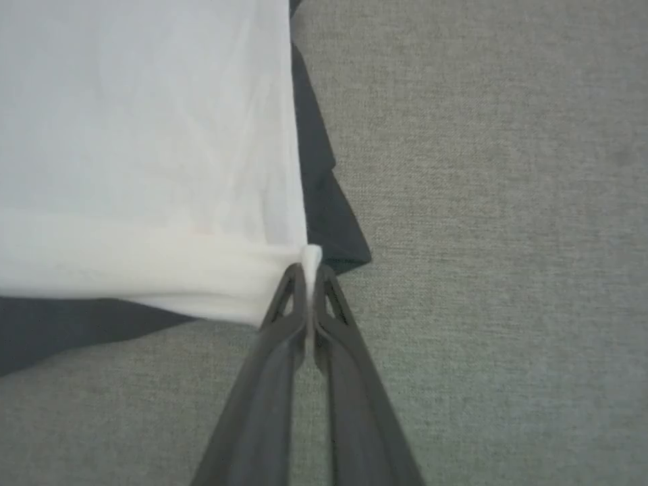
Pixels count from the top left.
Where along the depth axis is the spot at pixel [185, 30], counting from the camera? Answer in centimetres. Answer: Maybe 14.6 centimetres.
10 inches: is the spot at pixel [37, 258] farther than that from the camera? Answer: no
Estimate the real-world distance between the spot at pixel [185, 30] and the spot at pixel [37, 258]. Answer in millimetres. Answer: Around 120 millimetres.
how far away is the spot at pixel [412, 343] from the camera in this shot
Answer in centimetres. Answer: Depth: 12.7 centimetres.
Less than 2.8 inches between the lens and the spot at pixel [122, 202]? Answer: no
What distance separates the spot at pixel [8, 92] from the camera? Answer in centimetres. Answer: Approximately 13.7 centimetres.
